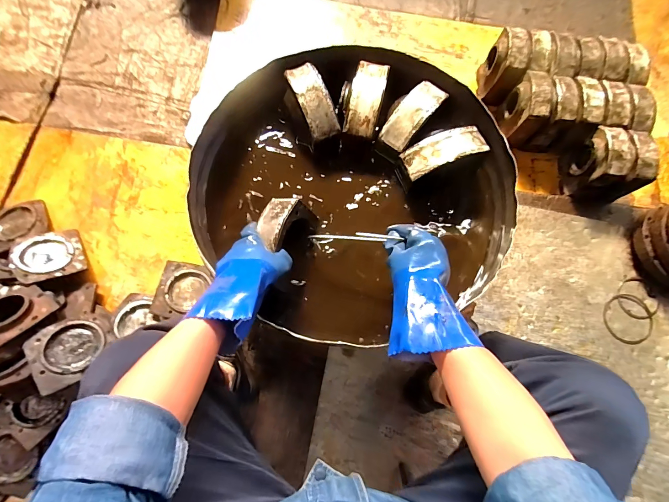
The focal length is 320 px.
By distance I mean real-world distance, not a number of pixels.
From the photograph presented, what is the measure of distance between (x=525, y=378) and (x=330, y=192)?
0.446 metres

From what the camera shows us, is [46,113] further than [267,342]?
Yes

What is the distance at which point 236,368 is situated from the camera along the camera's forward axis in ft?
2.482

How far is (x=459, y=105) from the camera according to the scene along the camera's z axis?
0.634m

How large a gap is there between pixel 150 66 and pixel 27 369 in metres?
1.029

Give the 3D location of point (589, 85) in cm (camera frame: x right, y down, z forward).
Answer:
(76.1, -49.2, 94.5)

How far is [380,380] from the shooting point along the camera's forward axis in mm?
822

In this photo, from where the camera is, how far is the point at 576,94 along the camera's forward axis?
932 millimetres

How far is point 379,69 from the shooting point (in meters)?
0.633

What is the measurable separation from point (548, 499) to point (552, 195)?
0.964 m

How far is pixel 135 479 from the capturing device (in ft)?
0.864

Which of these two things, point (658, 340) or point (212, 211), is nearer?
point (212, 211)

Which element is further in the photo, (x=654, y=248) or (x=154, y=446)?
(x=654, y=248)

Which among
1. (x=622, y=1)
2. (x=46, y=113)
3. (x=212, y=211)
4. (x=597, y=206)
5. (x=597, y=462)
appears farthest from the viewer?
(x=622, y=1)

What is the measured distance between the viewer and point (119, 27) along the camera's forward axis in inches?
47.18

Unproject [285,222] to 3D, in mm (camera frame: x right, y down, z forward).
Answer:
(-83, -48, 534)

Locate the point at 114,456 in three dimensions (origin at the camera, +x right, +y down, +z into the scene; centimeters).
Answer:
(-18.2, 17.0, 26.2)

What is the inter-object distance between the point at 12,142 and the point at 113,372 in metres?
1.229

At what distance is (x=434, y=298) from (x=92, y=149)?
1211 mm

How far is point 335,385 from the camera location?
0.825 metres

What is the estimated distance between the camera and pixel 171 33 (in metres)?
1.181

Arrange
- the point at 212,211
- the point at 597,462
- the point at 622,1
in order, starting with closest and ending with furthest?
the point at 597,462, the point at 212,211, the point at 622,1

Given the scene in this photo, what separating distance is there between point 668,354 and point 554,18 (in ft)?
4.212
